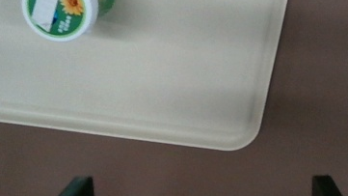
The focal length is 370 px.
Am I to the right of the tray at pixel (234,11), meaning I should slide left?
no
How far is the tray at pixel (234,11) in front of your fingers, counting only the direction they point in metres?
0.233
